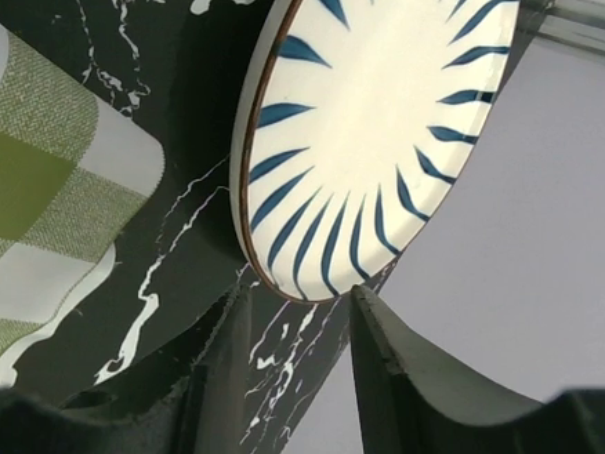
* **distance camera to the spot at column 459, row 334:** 0.399 m
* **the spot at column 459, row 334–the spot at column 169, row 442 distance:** 0.368 m
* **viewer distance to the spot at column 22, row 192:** 0.122 m
